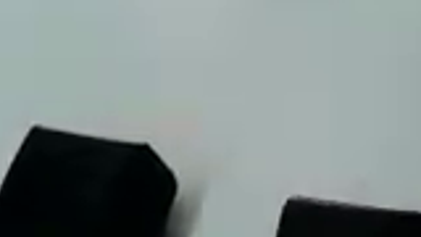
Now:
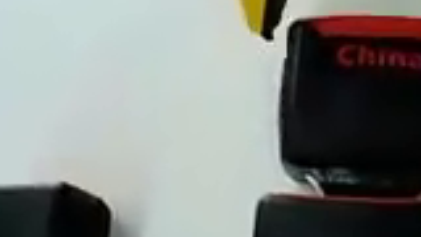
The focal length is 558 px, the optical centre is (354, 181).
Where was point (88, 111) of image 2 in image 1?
[171, 99]
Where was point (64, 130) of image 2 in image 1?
[146, 110]
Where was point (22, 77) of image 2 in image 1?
[114, 59]
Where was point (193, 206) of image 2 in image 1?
[253, 196]
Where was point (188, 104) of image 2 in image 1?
[265, 109]
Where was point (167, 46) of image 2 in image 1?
[255, 57]
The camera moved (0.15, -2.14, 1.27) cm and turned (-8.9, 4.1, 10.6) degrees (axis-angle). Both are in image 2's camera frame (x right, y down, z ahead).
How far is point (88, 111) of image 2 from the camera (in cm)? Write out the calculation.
Match in image 1: (171, 99)
Lens distortion: too large to triangulate
Depth by eye ≈ 16.4 cm
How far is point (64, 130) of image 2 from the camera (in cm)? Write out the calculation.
Match in image 1: (146, 110)
Lens distortion: too large to triangulate
Depth by eye ≈ 16.3 cm
